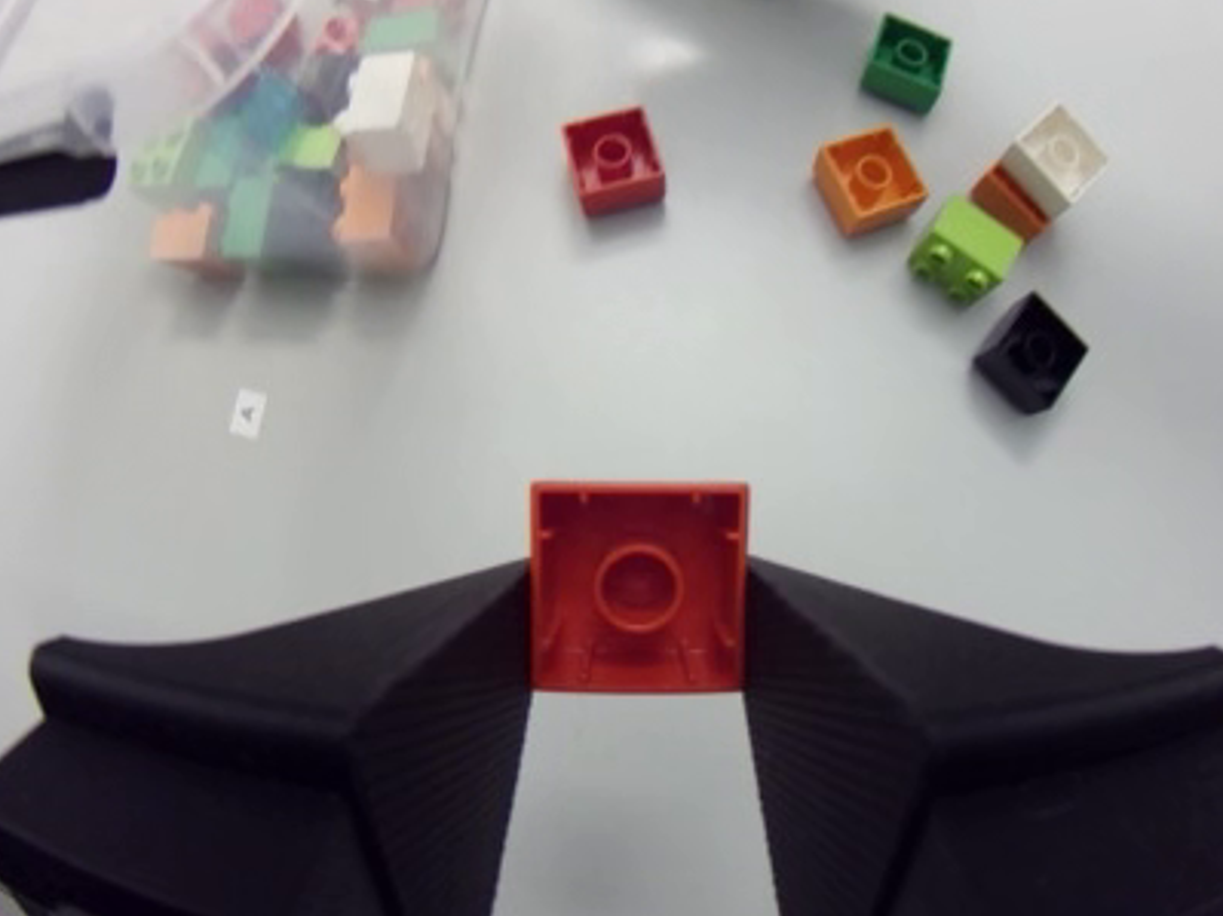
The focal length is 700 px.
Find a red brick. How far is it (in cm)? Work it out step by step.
Pixel: (639, 580)
Endpoints: (635, 694), (639, 485)
Span in the image = √((639 - 635)² + (694 - 485)²) = 209 px
Physical span ≈ 3.2 cm
Depth = focal length · physical span / span in the image = 700 · 3.2 / 209 = 10.7 cm
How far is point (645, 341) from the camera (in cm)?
24.9
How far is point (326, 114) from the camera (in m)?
0.16
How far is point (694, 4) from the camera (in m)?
0.28
